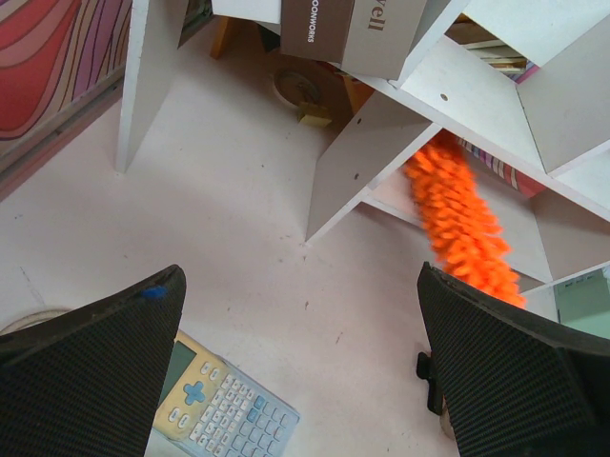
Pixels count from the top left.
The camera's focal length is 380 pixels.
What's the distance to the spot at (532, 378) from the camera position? Approx. 0.073 m
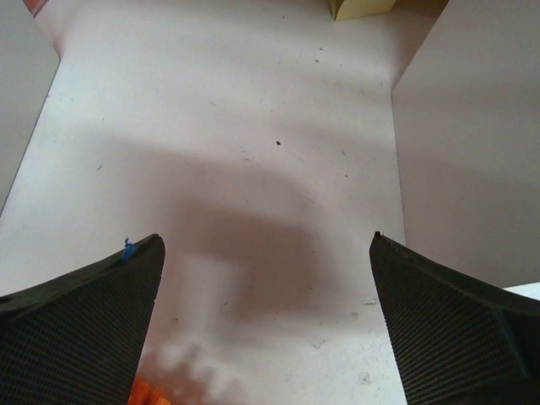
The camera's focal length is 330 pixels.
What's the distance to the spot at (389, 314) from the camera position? Approx. 0.124 m
